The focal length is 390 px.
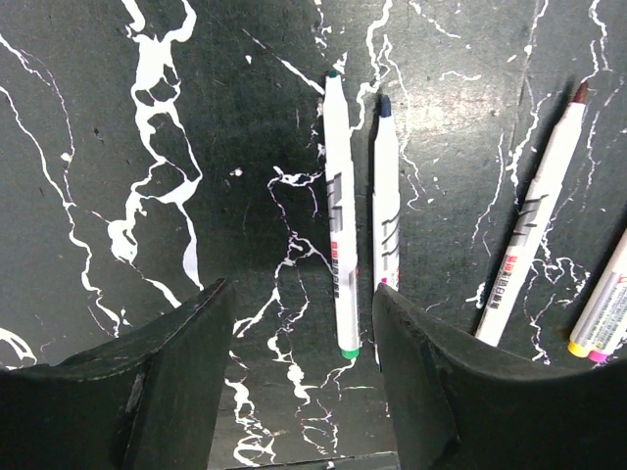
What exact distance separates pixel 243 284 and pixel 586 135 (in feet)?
0.48

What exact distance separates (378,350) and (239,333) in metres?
0.08

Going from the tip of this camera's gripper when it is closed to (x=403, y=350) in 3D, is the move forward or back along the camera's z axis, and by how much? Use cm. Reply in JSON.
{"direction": "back", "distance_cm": 5.0}

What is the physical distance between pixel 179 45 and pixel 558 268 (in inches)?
7.08

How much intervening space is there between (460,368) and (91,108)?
13.4cm

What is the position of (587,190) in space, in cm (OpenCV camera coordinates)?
(11.2, -1.9, 15.2)

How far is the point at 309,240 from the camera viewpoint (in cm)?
16.0

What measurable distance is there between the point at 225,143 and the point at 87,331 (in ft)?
0.39

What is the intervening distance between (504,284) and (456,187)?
0.05 metres

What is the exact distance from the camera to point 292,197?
0.15 metres

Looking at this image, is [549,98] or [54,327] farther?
[54,327]

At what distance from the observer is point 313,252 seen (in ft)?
0.53

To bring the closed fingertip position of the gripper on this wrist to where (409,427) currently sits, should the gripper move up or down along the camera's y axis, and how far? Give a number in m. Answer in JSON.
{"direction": "down", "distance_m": 0.028}

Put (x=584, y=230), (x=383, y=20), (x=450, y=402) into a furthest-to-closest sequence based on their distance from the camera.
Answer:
(x=584, y=230) → (x=383, y=20) → (x=450, y=402)

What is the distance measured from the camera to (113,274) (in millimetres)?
165

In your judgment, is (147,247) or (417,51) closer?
(417,51)

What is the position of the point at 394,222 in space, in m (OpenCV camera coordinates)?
(0.033, -0.006, 0.146)

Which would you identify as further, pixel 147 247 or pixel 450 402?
pixel 147 247

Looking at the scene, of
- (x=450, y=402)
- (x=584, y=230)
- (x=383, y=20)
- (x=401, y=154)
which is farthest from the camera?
(x=584, y=230)

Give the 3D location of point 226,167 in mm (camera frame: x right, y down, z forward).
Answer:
(-29, -26, 141)

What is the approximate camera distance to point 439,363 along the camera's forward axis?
0.07 meters

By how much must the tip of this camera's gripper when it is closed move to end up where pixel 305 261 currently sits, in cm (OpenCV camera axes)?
(0.1, -0.8, 1.6)

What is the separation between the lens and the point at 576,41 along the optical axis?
0.402 ft

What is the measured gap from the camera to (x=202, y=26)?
116 millimetres

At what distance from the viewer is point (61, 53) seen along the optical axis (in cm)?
11.9

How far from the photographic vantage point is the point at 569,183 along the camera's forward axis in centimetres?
15.0

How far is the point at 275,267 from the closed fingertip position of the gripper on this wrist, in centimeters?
2.2
